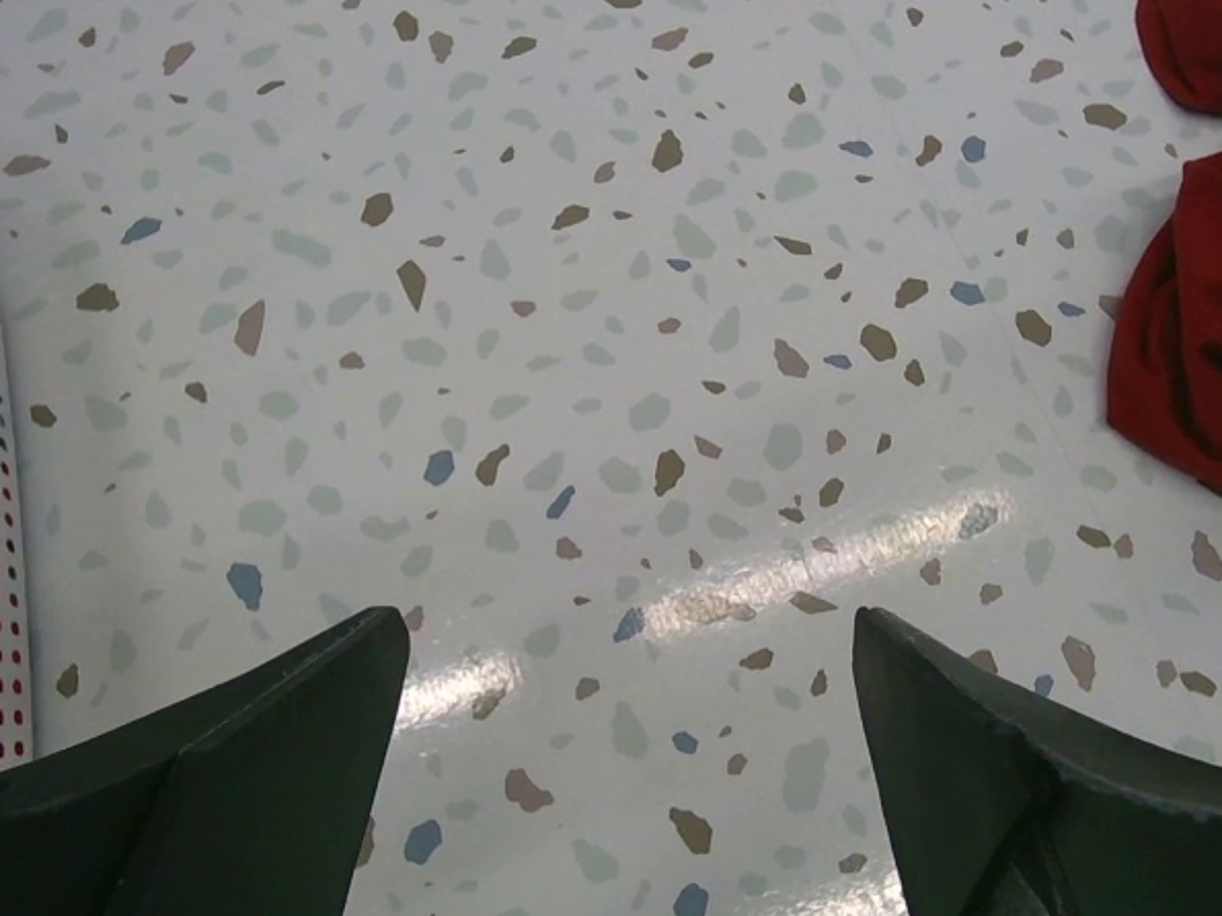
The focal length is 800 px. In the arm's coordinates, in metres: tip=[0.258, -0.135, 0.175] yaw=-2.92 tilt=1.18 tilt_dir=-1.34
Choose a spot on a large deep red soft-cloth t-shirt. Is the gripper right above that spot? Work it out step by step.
Large deep red soft-cloth t-shirt: at (1212, 358)
Where the gripper would land: (653, 701)
Offset right in the image ≈ 0.224 m
Offset up in the image ≈ 0.129 m
Image right, in the arm's axes = (cos(yaw), sin(yaw)) = (cos(-2.92), sin(-2.92)) = (-0.976, -0.220)
Image up, in the arm's axes = (-sin(yaw), cos(yaw)) = (0.220, -0.976)
Move = offset right × image right + offset up × image up = 0.224 × (-0.976, -0.220) + 0.129 × (0.220, -0.976) = (-0.190, -0.175) m
New position = tip + move = (0.258, -0.135) + (-0.190, -0.175) = (0.068, -0.310) m
Distance to move = √((-0.190)² + (-0.175)²) = 0.258 m
Lined up (within 0.02 m)? 0.258 ≥ 0.02, so no
